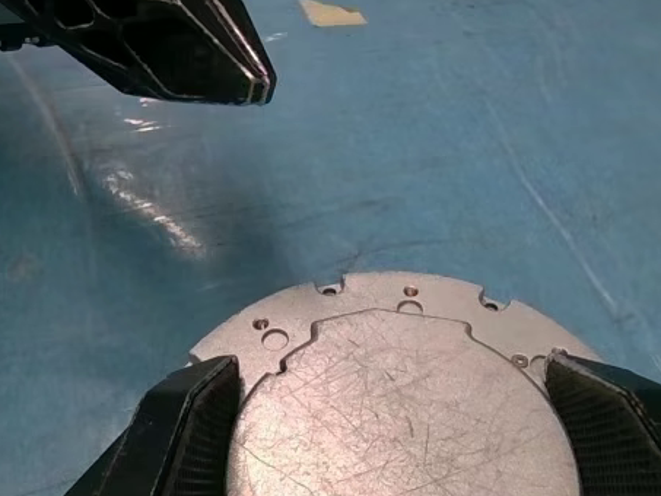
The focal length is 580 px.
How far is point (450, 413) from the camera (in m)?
0.089
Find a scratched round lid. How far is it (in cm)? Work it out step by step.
Location: (403, 487)
Opposite edges: (228, 471), (577, 471)
Size in pixels = 577 - 228 = 349 px
Physical size ≈ 5.0 cm
Distance = focal length * physical size / size in pixels = 580 * 5.0 / 349 = 8.3 cm
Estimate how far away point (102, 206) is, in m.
0.181
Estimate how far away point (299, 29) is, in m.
0.250
